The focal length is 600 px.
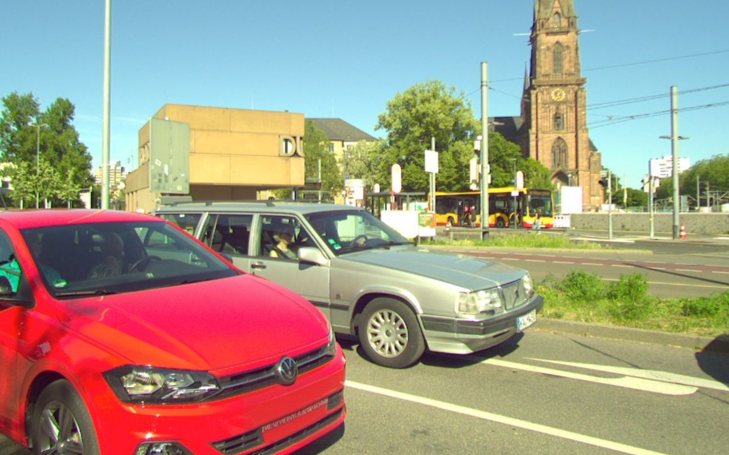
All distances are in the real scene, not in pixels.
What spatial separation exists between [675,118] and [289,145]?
21499 millimetres

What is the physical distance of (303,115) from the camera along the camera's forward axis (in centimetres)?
3889

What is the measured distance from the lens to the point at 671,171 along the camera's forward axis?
30.3 metres

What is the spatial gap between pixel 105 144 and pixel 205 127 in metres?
22.4

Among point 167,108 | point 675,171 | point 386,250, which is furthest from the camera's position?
point 167,108

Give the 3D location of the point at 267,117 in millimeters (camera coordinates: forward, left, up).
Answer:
(37719, 6271, 6872)

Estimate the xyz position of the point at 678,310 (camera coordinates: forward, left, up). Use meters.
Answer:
(8.36, -4.04, -1.03)

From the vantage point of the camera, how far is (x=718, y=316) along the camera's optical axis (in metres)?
7.77

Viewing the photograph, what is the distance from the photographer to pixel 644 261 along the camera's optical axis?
1753 cm

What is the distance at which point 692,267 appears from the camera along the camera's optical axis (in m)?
15.8

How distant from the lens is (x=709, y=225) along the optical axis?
139 feet

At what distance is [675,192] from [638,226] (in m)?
17.7

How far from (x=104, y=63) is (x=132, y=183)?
123ft

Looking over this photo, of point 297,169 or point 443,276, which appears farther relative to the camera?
point 297,169

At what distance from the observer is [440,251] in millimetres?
6149

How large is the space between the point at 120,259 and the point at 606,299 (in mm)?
6937

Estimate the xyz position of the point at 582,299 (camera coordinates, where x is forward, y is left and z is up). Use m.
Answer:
(8.96, -3.05, -0.98)

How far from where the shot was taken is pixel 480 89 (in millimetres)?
24769

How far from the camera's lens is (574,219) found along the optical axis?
5191 centimetres

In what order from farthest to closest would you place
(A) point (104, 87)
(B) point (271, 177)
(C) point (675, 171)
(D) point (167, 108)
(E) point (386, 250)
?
(B) point (271, 177) > (D) point (167, 108) > (C) point (675, 171) > (A) point (104, 87) > (E) point (386, 250)

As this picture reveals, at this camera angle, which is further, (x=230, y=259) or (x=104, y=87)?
(x=104, y=87)

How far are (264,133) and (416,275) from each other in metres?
33.7

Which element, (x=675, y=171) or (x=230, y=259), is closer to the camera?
(x=230, y=259)
